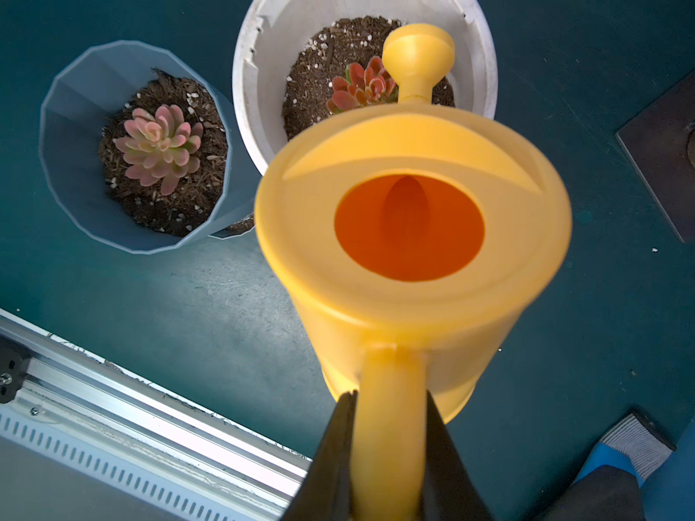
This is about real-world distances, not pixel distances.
1. Determine the distance from pixel (363, 118) to pixel (131, 157). Tell me briefly.
The distance is about 0.221 meters.
2. I'm checking: pixel (533, 260) further than 0.03 meters from the camera?
yes
3. What is the distance between the camera and pixel (191, 148)? Tell me briefly.
About 0.247 meters from the camera.
4. What distance separates pixel (191, 148) from pixel (149, 95)? Tell me briefly.
~0.062 meters
